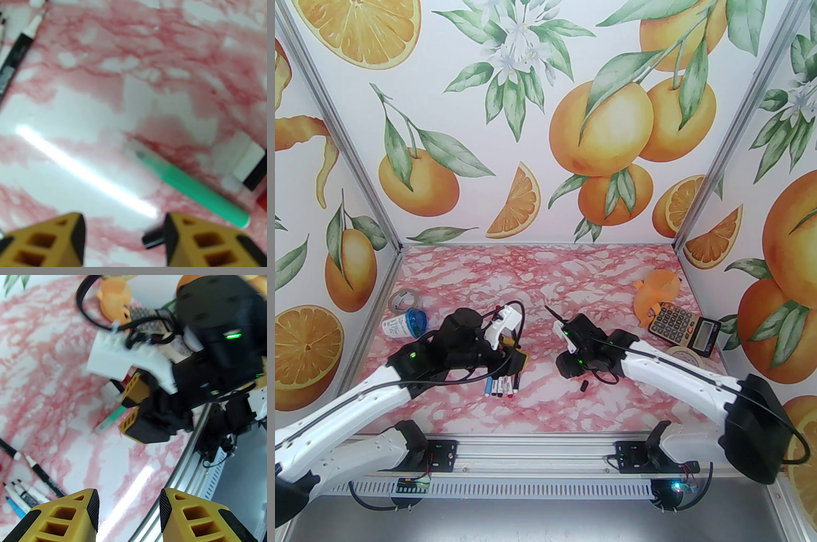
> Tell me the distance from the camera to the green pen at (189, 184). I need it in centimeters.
16.2
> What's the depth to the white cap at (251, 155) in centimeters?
15.2
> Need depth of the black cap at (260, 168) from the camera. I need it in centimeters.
15.1
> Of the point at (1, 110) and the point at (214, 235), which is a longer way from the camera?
point at (1, 110)
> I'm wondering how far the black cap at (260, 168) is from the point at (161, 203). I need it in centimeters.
8.8
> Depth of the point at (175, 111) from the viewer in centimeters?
16.3
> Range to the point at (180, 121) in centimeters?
16.4
